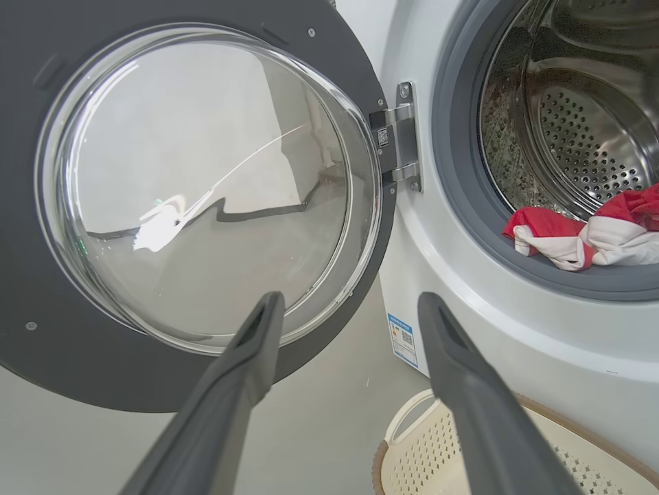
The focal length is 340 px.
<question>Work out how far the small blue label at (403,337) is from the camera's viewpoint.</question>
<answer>approximately 65.6cm</answer>
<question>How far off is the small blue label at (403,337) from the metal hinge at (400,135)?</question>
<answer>approximately 38.9cm</answer>
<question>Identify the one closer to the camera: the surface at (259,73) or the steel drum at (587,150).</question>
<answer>the surface at (259,73)</answer>
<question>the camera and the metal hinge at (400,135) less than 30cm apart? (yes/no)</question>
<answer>no</answer>
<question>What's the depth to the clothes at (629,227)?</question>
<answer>approximately 34.5cm</answer>
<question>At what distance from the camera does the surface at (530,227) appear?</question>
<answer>approximately 40.6cm</answer>
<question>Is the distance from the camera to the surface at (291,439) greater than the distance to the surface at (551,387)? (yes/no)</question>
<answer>yes</answer>
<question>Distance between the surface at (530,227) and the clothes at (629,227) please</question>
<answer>approximately 9.6cm</answer>
